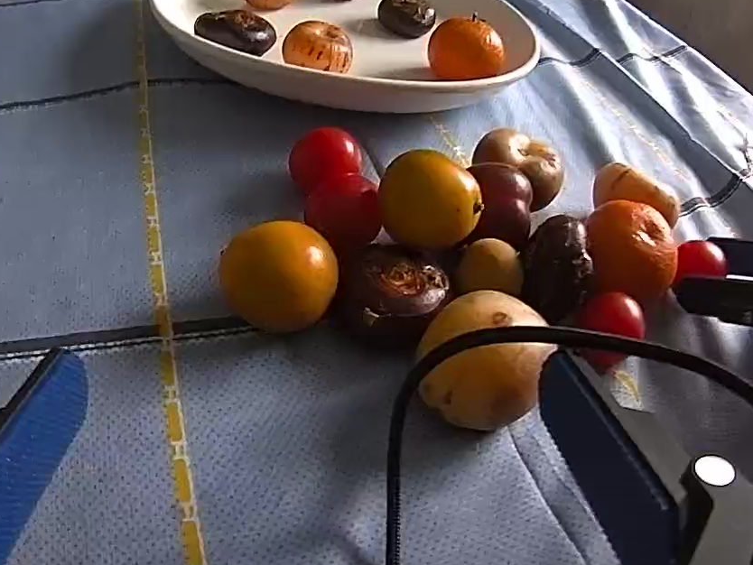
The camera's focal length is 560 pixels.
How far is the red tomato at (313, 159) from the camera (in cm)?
23.5
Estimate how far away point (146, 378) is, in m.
0.169
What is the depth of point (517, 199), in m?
0.211
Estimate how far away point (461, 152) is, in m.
0.286
